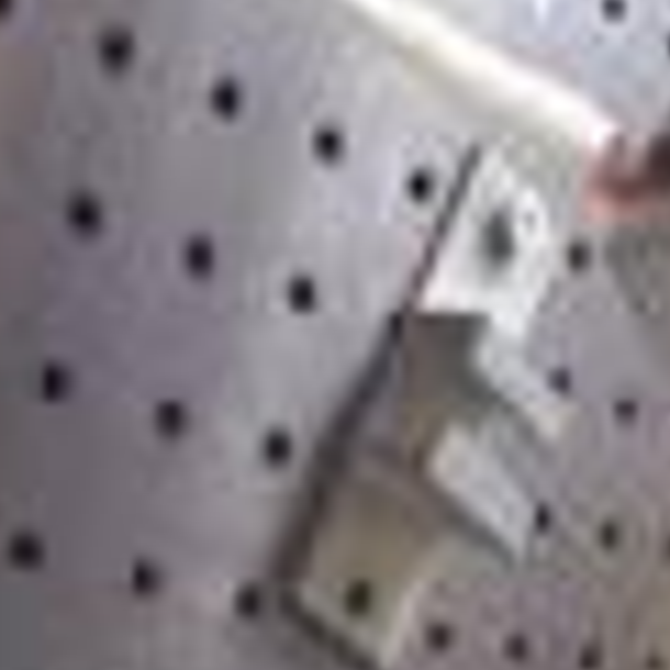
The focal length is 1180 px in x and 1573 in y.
Prompt: Depth reading at the spot at pixel <608, 295>? Answer in inches. Format: JSON
Response: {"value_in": 11.4}

Prompt: Under 6.6 inches from the camera, the spot at pixel <597, 653>? Format: JSON
Response: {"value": false}

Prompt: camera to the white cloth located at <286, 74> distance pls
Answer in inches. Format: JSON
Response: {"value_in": null}

Prompt: Where in the image do you see the fixture, and how far from the camera (in inches)? Format: JSON
Response: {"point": [441, 452], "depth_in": 9.0}

